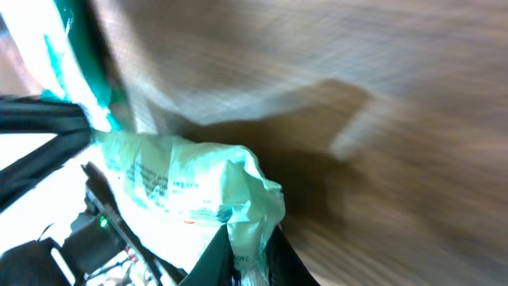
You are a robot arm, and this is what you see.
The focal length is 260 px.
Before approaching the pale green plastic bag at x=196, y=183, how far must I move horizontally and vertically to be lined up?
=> left 1.7 cm; up 2.5 cm
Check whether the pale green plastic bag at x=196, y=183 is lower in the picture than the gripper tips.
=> no
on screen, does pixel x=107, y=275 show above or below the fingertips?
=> below
